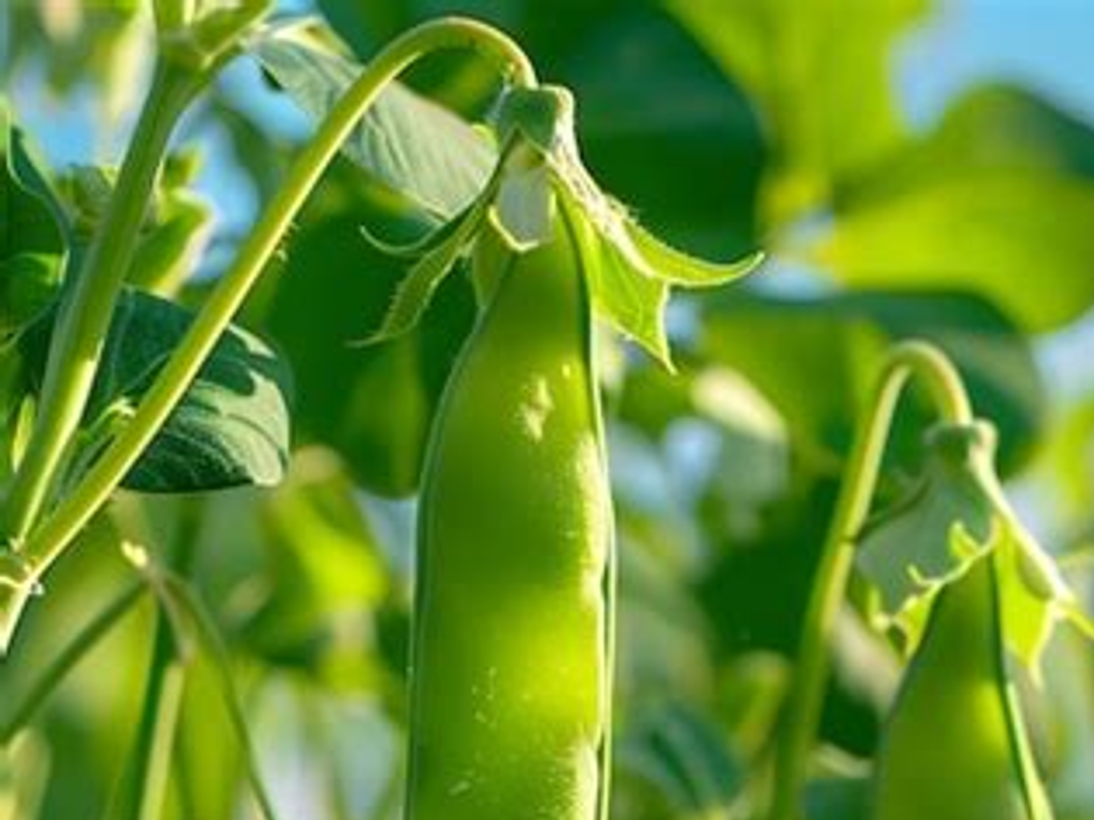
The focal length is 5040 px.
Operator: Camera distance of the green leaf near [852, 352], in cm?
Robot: About 40.9 centimeters.
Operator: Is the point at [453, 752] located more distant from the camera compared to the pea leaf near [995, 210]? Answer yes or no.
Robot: No
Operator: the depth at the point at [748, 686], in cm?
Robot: I'd estimate 43.3 centimeters.
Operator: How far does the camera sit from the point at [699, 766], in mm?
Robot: It's roughly 375 millimeters from the lens.
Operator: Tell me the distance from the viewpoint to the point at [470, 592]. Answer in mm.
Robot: Around 297 millimeters.
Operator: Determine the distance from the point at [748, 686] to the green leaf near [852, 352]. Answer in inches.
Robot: The distance is about 1.4 inches.
